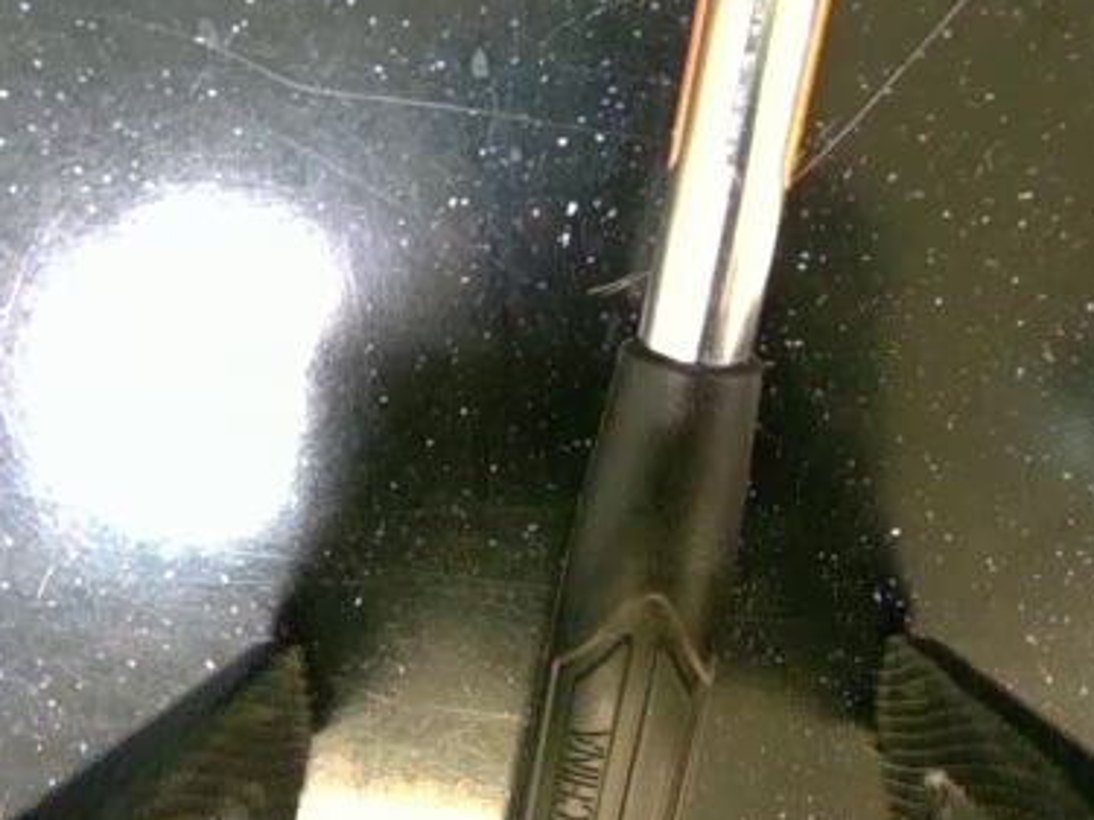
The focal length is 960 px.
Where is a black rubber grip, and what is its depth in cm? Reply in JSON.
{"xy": [652, 544], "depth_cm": 8.5}
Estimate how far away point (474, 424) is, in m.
0.092
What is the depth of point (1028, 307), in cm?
9.1
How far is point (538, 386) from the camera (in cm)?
9.2
